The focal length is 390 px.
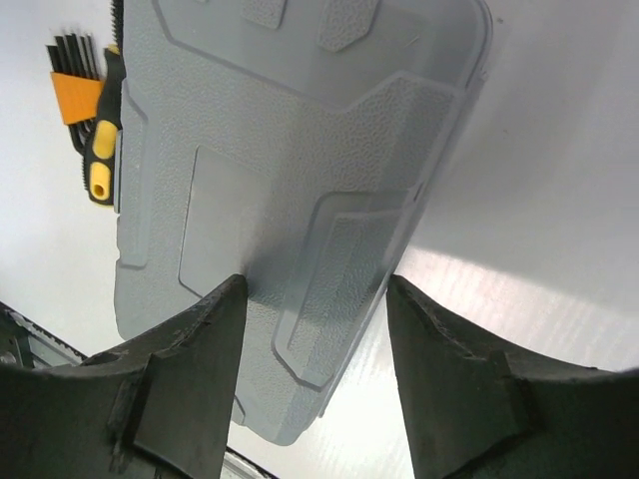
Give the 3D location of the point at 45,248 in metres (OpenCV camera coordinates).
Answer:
(-0.214, 0.007, 0.297)

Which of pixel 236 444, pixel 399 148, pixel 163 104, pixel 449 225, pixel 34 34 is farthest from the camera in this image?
pixel 236 444

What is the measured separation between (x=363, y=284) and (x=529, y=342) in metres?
0.081

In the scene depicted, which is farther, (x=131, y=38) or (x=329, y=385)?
(x=329, y=385)

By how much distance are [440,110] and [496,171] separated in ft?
0.169

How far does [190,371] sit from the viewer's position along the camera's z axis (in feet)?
0.261

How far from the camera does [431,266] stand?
6.62 inches

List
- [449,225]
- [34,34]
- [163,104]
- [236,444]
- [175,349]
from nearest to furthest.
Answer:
[175,349], [163,104], [449,225], [34,34], [236,444]

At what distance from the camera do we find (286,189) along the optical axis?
0.129 m

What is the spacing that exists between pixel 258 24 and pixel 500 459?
118mm

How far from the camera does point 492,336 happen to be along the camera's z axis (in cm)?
8.9

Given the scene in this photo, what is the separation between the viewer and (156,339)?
0.086 metres

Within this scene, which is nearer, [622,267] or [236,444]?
[622,267]

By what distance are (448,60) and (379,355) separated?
0.143 metres

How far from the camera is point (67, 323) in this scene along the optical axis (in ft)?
1.065

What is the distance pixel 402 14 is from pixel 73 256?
0.286m

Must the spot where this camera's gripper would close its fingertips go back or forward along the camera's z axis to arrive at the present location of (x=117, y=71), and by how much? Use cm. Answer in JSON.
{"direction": "forward", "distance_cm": 3.8}

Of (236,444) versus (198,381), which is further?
(236,444)

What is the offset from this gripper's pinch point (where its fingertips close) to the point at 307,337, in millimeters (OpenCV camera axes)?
(-4, 21, 2)

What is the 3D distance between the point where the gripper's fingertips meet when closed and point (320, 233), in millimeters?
27

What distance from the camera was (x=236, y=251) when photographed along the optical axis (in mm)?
147

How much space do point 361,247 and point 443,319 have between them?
3.9 cm

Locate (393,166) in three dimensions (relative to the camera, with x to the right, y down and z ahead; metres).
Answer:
(0.021, -0.021, 0.114)

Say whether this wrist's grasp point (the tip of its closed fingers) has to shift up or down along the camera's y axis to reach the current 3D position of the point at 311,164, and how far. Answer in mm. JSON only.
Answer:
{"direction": "up", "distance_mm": 40}

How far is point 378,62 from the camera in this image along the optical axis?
10.4 centimetres

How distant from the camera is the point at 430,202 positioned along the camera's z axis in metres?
0.158

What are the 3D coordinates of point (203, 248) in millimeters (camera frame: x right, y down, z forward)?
(-47, 4, 154)
